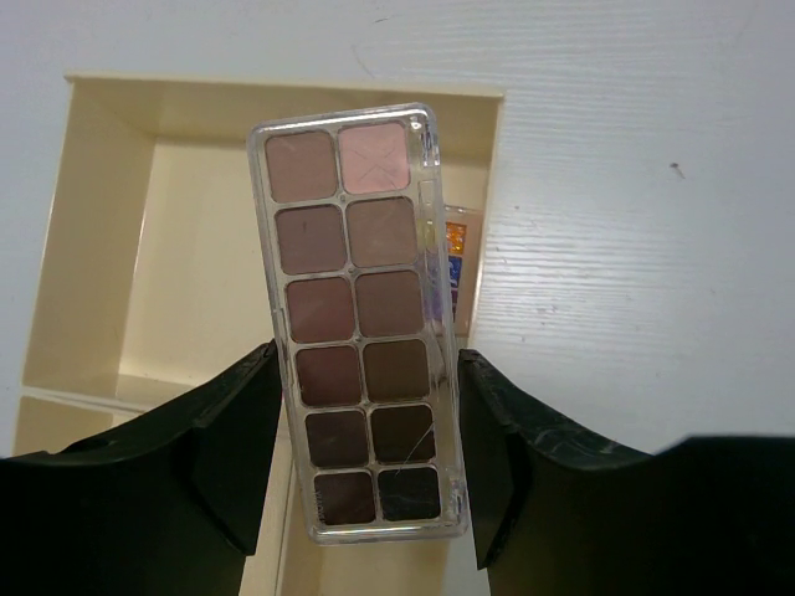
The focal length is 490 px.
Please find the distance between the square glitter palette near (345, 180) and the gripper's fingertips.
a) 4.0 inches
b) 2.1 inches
b
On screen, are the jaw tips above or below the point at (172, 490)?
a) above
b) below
a
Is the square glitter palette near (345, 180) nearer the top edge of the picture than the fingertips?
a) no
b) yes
b
